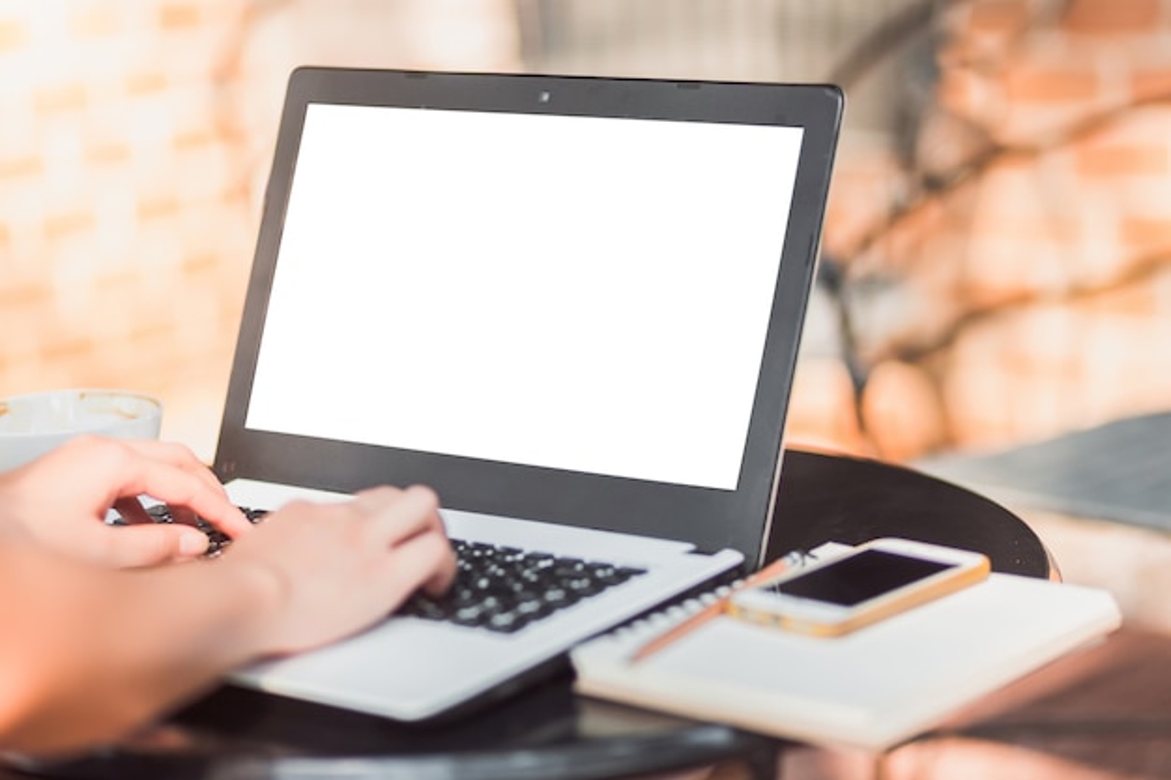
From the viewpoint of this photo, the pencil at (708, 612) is 1.09m away.
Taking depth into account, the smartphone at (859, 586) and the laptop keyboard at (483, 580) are 0.17m apart.
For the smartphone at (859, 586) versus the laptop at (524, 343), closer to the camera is the smartphone.
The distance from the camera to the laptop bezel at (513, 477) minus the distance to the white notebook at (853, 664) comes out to 0.27m.
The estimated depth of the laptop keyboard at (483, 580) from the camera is 1.15m.
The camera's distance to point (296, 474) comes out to 1.37m.
